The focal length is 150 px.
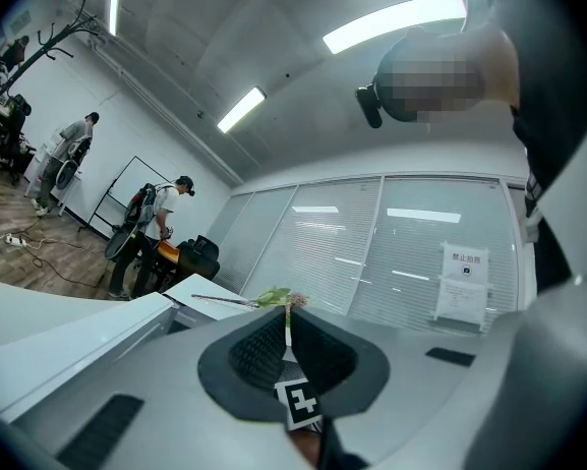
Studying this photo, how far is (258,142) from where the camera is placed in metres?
3.329

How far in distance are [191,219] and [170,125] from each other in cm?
234.8

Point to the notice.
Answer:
[464,276]

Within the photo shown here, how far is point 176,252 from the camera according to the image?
2.133 meters

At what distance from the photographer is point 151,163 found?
2.346 m

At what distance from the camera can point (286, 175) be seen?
2.504 m

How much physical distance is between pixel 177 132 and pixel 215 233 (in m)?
2.637

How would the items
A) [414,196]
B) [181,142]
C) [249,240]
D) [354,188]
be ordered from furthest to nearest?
[181,142] → [249,240] → [354,188] → [414,196]

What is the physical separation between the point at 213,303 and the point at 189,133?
3792mm

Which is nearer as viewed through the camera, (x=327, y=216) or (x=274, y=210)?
(x=327, y=216)

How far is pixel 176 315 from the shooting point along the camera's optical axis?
0.197 meters

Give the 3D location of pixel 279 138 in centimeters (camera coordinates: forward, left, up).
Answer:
(302.4, 30.2, 212.3)

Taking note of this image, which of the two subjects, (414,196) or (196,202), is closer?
(414,196)

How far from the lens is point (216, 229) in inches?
124.42

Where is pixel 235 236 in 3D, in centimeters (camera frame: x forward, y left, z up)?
(249.1, 98.0, -3.0)

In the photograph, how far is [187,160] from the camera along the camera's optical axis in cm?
294.0

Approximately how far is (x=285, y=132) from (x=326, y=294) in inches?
122.86

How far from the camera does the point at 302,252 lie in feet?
5.052
